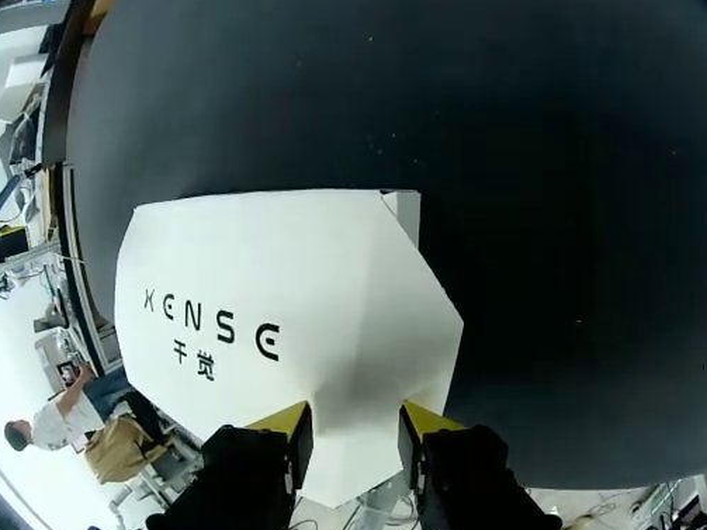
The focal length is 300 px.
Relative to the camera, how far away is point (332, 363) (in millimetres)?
118

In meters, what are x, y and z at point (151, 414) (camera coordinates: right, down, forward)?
(-1.645, 1.163, 1.750)

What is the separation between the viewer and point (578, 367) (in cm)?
10.9

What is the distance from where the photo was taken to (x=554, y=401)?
118mm

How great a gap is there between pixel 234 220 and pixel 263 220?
2.0cm

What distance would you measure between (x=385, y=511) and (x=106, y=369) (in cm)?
129.9

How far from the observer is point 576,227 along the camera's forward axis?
10.1cm

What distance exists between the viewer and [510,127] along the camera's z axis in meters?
0.105

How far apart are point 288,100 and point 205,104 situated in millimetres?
83

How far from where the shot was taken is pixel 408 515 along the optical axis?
2.702 feet

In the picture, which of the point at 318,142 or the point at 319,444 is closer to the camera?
the point at 319,444

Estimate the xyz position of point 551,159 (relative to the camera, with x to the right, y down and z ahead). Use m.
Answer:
(0.084, -0.047, 0.100)

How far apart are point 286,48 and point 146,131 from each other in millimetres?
188

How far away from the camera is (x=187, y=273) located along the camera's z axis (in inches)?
6.01

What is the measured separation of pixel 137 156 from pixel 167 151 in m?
0.077

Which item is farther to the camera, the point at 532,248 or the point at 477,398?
the point at 477,398

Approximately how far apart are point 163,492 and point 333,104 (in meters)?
3.210

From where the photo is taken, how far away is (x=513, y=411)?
0.426 ft

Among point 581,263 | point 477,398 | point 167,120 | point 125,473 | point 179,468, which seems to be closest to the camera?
point 581,263

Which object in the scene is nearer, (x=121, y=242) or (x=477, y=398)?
(x=477, y=398)

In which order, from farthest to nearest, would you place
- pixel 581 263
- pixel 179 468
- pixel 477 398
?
pixel 179 468, pixel 477 398, pixel 581 263

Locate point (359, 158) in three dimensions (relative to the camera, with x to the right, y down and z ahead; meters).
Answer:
(0.003, -0.053, 0.140)

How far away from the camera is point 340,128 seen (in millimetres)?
140
